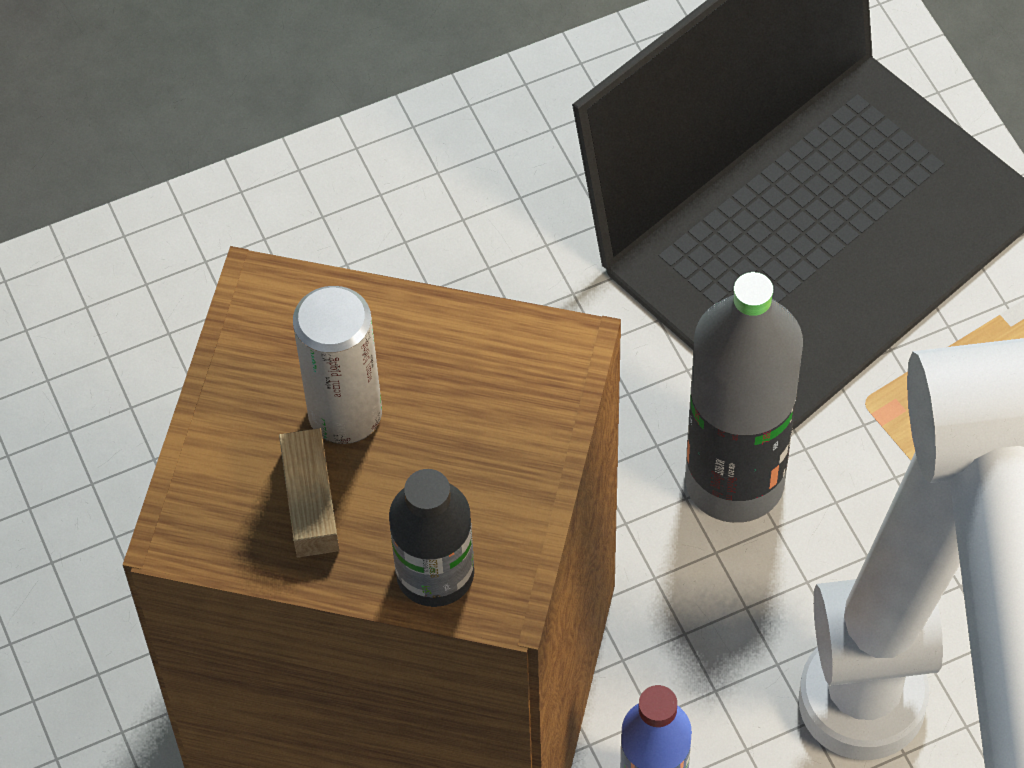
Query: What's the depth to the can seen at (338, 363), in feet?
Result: 6.3
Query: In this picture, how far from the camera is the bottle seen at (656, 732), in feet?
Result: 7.3
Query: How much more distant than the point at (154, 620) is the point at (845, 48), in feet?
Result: 2.1
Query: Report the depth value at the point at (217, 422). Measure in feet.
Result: 6.7
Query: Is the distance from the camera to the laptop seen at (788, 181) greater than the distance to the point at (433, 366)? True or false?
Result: true
